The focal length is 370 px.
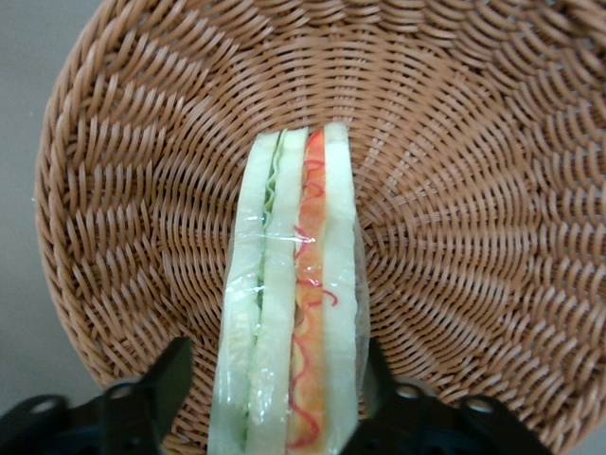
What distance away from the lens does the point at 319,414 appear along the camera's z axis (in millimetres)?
118

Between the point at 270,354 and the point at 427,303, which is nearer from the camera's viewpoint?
the point at 270,354

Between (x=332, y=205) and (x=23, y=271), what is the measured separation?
0.229 meters

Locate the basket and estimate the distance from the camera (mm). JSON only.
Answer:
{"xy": [454, 190], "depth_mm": 194}

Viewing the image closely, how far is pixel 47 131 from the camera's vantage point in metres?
0.168

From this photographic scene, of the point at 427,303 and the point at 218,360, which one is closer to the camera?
the point at 218,360

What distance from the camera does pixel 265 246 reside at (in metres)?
0.146

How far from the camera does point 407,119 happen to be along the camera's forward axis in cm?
19.3

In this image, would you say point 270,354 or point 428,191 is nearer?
point 270,354

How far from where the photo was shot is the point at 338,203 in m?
0.151

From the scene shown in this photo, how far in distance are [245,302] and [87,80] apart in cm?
12.1

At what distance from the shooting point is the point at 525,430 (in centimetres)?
9.3

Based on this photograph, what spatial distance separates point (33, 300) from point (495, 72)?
317 millimetres

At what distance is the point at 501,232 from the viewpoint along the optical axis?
0.648 ft

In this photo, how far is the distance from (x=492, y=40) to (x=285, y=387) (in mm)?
172

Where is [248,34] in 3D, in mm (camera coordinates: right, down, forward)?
(-28, -99, 182)

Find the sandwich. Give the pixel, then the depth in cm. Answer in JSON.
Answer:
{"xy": [294, 303], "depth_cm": 13.4}

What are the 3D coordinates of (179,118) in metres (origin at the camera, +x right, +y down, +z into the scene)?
(-0.069, -0.062, 0.199)

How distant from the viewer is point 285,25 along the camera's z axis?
0.599ft
